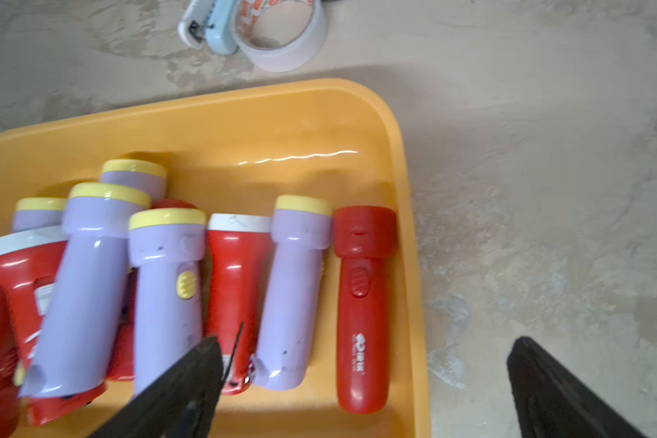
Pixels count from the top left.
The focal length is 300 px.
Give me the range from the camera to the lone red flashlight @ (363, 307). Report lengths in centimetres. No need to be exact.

The lone red flashlight @ (363, 307) sits about 19 centimetres away.

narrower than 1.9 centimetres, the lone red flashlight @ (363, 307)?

No

